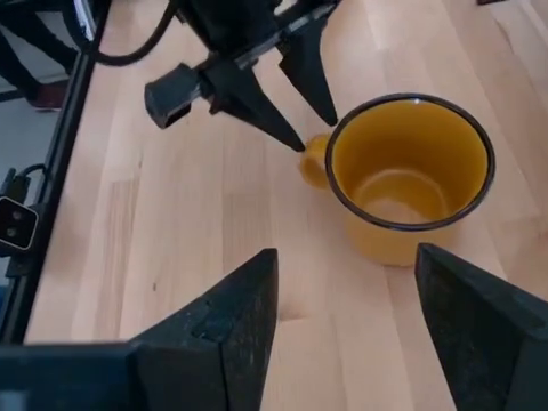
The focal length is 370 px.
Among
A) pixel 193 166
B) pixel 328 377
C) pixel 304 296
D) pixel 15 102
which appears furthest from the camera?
pixel 15 102

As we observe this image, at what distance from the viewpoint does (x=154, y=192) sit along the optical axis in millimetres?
405

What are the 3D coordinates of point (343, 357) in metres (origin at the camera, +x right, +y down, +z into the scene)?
(0.054, 0.118, 0.281)

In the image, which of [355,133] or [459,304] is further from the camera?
[355,133]

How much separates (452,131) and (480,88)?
161 mm

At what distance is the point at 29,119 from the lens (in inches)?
71.35

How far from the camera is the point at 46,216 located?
407mm

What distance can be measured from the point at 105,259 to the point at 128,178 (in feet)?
0.311

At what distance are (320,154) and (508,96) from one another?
0.233 meters

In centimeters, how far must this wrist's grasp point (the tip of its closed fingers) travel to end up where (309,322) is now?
20.8

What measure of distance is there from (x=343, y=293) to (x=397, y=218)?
3.13 inches

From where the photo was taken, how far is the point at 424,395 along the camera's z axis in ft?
0.839

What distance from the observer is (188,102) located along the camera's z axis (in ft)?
0.820

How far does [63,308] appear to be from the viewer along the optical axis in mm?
362

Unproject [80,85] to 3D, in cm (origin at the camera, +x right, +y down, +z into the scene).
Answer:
(-25.7, -16.1, 51.6)

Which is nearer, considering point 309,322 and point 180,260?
point 309,322

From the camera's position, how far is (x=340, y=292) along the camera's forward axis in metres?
0.306

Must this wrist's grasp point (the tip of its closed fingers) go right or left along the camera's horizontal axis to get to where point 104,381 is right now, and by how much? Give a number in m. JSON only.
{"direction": "left", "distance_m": 0.037}

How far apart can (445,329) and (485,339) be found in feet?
0.054

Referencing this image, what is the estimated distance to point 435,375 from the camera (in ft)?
0.854

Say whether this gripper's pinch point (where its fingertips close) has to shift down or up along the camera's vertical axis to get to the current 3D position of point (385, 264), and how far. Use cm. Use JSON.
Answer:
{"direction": "down", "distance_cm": 3.0}

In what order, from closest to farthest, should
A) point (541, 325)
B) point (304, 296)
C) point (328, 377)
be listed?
point (541, 325) → point (328, 377) → point (304, 296)

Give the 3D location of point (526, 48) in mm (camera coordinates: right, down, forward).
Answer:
(284, -177, 387)

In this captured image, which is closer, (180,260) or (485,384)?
(485,384)

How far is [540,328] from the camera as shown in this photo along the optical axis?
2.24 inches

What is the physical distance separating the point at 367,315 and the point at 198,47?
41.5 centimetres

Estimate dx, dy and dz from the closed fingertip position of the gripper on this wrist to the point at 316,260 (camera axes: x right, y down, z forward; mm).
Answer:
(17, 30, 217)
